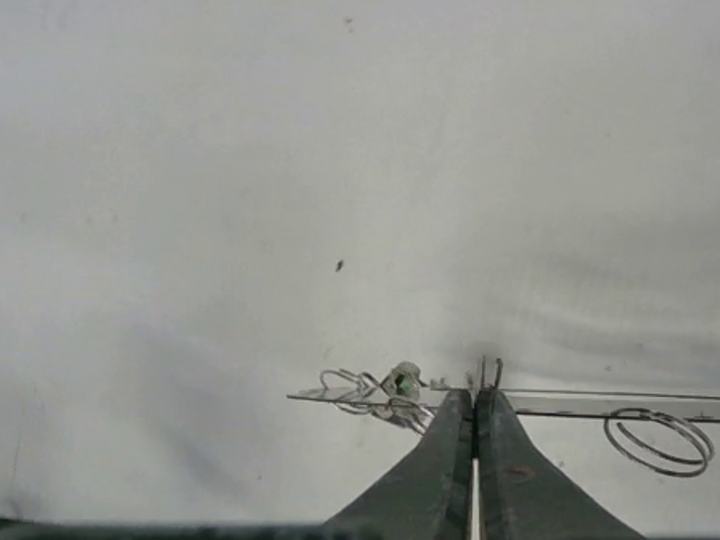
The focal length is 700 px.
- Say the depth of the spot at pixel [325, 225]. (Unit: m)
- 0.398 metres
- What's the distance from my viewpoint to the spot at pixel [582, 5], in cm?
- 30.5 centimetres
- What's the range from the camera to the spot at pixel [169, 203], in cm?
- 49.7 centimetres
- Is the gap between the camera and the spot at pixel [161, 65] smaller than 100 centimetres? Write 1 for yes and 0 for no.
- 1
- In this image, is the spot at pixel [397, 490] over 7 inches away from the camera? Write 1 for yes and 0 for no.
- 0
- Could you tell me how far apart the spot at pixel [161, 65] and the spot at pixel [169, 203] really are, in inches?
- 3.9 inches
